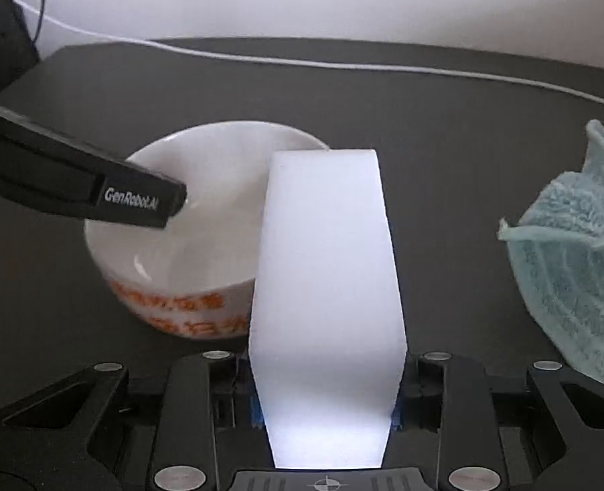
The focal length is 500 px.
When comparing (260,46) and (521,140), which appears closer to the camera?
(521,140)

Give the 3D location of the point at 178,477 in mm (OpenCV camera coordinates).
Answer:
(-17, 32, 62)

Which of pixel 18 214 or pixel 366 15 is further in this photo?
pixel 366 15

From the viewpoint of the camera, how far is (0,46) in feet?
1.714

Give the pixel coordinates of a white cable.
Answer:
(390, 67)

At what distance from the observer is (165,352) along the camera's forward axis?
23.0 cm

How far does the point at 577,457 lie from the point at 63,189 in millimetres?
148

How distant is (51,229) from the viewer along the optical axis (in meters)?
0.296

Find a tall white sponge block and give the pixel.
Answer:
(326, 268)

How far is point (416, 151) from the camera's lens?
315mm

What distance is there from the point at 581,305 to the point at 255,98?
11.34 inches

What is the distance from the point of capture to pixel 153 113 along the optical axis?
15.17 inches

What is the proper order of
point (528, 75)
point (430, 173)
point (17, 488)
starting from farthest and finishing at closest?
point (528, 75) → point (430, 173) → point (17, 488)

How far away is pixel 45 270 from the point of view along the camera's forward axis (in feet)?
0.896

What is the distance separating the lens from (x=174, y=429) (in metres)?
0.074

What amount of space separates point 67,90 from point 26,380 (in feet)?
1.061

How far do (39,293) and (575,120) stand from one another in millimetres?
385

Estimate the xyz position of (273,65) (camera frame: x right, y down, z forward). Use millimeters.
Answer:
(-27, -160, 430)

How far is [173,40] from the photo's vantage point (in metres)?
0.502
